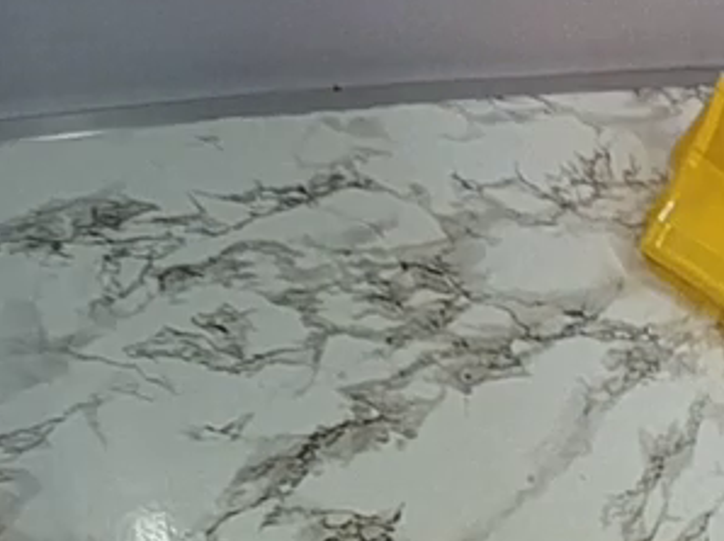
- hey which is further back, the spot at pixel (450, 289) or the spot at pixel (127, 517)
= spot at pixel (450, 289)
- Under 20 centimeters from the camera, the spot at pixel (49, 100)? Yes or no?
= no
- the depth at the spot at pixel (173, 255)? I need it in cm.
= 45.7
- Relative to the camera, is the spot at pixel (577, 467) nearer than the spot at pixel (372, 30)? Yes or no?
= yes
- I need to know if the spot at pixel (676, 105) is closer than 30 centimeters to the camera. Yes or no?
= no
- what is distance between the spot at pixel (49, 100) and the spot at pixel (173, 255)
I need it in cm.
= 14.5
